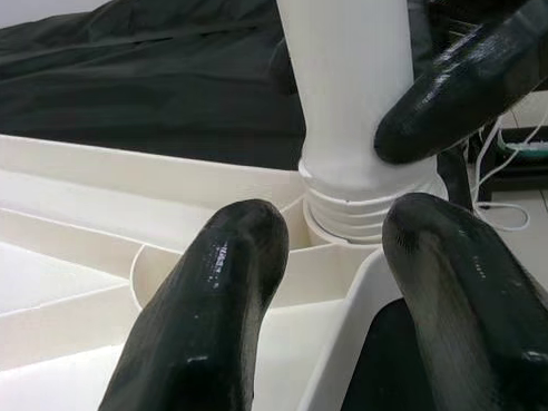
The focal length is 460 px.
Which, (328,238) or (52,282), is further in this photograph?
(52,282)

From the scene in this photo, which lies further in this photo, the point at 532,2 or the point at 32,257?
the point at 32,257

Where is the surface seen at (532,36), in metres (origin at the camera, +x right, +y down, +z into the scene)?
(0.073, -0.048, 0.122)

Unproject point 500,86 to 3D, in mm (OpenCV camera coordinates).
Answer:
(65, -34, 125)

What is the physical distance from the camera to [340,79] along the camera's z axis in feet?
0.446

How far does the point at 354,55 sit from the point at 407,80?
2.1 centimetres

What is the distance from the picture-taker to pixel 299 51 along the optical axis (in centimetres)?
13.9

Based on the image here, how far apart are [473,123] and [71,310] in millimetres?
164

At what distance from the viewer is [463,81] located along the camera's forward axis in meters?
0.126

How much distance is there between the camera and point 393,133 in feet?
0.447

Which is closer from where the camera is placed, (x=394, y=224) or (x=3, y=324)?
(x=394, y=224)

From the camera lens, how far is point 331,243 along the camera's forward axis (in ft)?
0.537

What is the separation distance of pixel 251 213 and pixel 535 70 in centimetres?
9.8

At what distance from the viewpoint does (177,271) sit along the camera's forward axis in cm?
7.3

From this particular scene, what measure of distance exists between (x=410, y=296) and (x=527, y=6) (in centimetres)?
9.5

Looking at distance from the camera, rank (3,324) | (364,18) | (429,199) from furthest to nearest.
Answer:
(3,324) > (364,18) > (429,199)

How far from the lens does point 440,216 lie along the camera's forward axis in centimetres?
8.0

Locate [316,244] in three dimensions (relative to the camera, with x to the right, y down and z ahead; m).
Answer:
(0.016, 0.015, 0.171)

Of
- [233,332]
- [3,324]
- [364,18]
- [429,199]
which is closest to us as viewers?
[233,332]

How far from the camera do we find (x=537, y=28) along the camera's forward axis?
0.122 m

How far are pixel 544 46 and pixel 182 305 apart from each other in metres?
0.123

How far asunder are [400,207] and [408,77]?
0.205 feet

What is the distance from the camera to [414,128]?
0.436 feet
